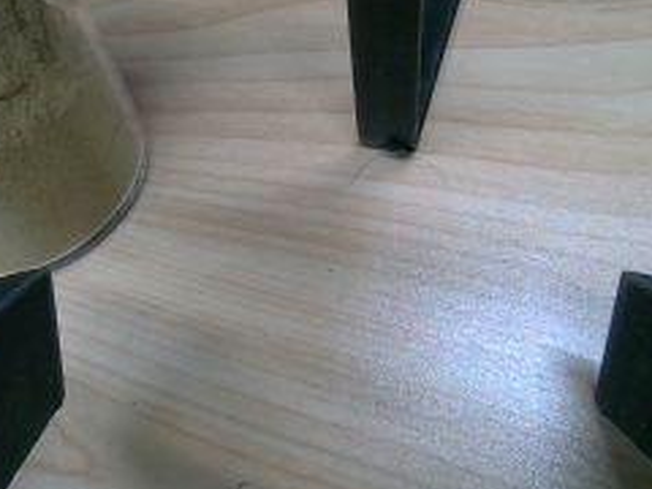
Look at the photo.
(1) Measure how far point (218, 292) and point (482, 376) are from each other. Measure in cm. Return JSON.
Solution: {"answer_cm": 4.6}
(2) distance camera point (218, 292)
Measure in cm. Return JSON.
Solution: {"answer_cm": 10.4}
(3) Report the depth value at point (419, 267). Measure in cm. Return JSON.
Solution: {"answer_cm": 10.3}
